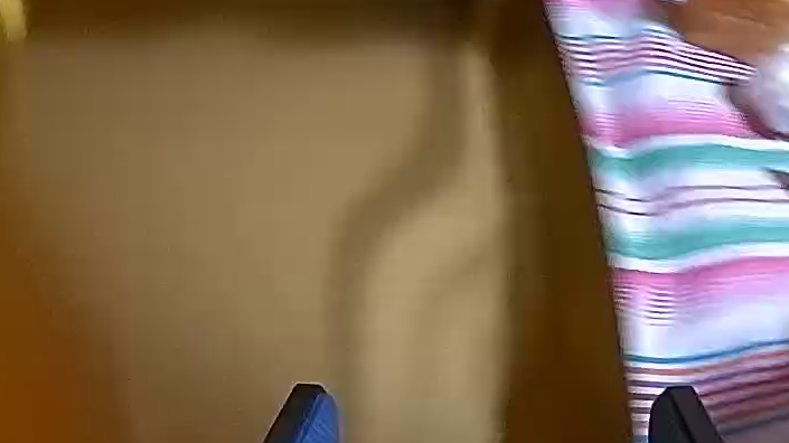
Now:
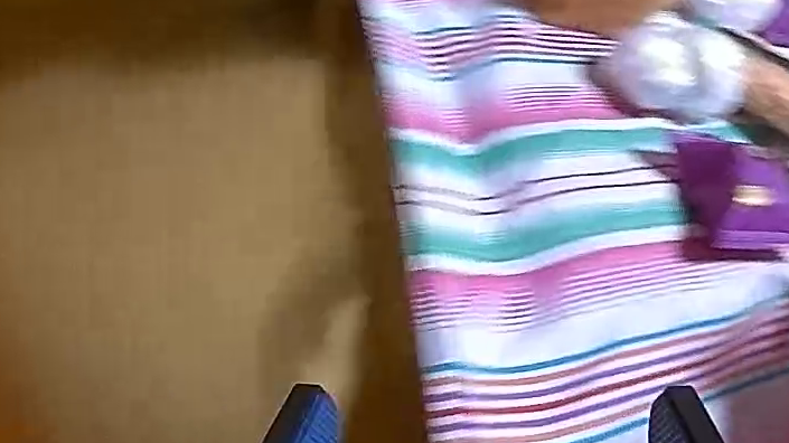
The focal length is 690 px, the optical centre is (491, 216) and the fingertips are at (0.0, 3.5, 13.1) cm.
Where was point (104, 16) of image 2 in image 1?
out of view
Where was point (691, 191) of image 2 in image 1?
out of view
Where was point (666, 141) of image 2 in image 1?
out of view
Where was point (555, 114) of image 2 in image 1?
[699, 128]
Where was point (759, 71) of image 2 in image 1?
out of view
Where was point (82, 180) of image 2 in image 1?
[218, 141]
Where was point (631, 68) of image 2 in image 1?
[770, 93]
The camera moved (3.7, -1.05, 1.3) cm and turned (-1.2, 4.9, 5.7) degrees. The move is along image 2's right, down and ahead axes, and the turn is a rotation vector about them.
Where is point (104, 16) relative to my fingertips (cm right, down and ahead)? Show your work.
Match in image 1: out of view, so can't triangulate
Depth: about 27.9 cm
Right of the camera: about -18.3 cm
Down from the camera: about -9.5 cm
From the fingertips = (right, down, depth) - fingertips = (-18.3, -9.5, 27.9) - (0.0, 3.5, 13.1) = (-18.3, -13.0, 14.8) cm
Would the fingertips close on that exact spot? no
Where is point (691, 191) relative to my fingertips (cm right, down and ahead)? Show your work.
Match in image 1: out of view, so can't triangulate
Depth: about 29.1 cm
Right of the camera: about 8.7 cm
Down from the camera: about -1.1 cm
From the fingertips = (right, down, depth) - fingertips = (8.7, -1.1, 29.1) - (0.0, 3.5, 13.1) = (8.7, -4.6, 16.0) cm
Would the fingertips close on that exact spot? no
